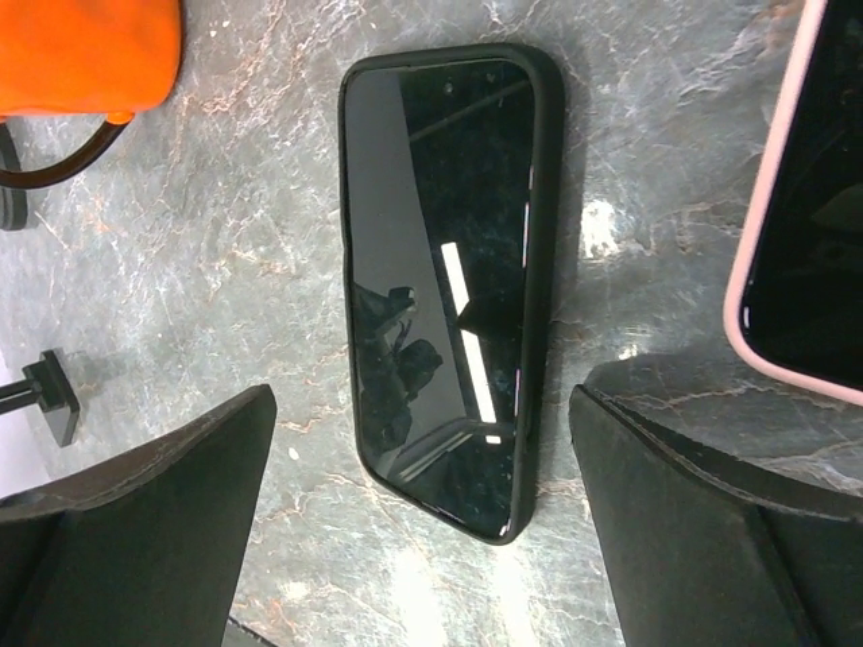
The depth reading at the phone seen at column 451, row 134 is 14.2 centimetres.
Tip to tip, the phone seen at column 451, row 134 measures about 15.0 centimetres.
